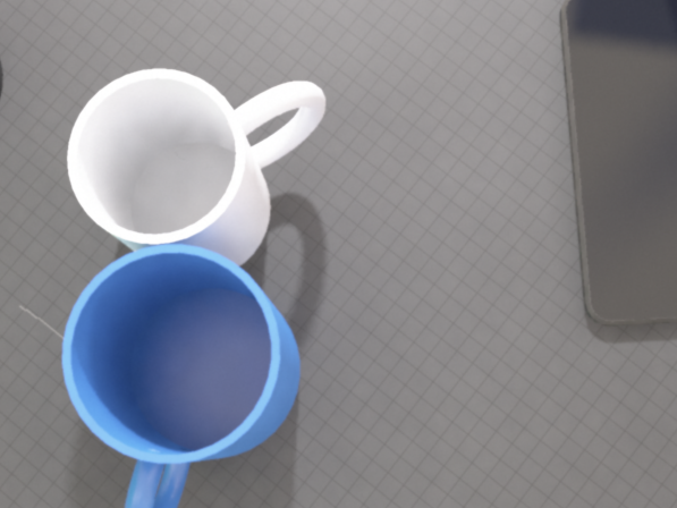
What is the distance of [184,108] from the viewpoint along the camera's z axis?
476 millimetres

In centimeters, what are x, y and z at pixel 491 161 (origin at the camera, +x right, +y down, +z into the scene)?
(6.9, -4.2, 53.0)

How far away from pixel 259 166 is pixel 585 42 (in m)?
0.16

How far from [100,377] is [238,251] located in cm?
8.2

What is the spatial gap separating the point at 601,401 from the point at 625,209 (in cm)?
8.5

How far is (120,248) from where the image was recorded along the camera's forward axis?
0.53m

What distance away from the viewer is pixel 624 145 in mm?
520

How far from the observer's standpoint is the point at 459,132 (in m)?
0.53

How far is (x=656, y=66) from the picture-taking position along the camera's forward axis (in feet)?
1.72

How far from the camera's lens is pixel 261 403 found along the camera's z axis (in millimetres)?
411

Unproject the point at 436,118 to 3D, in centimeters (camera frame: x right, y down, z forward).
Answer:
(4.4, -6.2, 53.4)

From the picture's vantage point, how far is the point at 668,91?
52.4 centimetres

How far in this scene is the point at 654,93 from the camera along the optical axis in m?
0.52

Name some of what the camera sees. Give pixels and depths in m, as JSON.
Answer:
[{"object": "mug", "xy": [176, 370], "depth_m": 0.516}]
